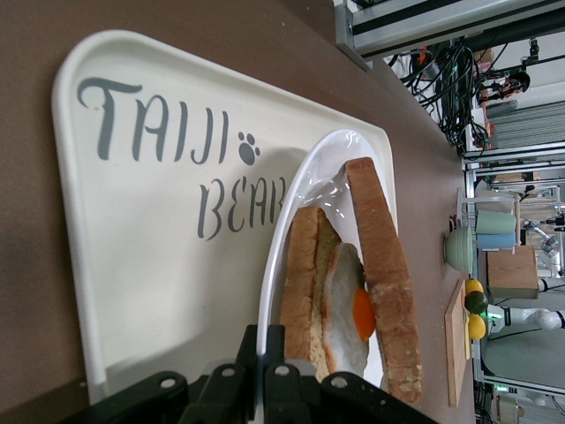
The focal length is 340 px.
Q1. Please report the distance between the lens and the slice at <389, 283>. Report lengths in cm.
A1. 16.0

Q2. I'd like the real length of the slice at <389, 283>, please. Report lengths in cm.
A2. 14.0

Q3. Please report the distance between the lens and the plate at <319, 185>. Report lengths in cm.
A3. 21.9

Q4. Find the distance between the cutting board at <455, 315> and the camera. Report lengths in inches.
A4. 35.1

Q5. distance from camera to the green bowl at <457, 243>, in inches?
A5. 33.1

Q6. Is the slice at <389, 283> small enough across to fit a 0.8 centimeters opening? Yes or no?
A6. no

